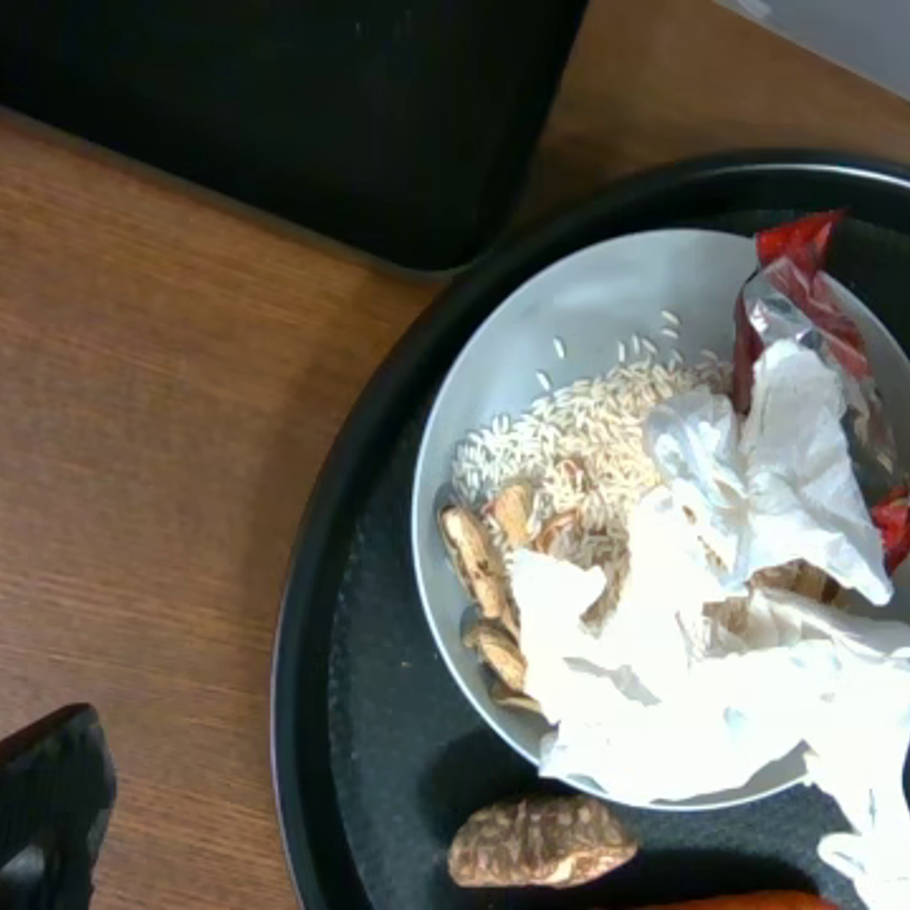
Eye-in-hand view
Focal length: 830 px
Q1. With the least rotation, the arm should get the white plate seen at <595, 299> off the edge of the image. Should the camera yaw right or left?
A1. Left.

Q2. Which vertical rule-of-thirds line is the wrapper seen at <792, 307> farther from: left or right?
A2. Left.

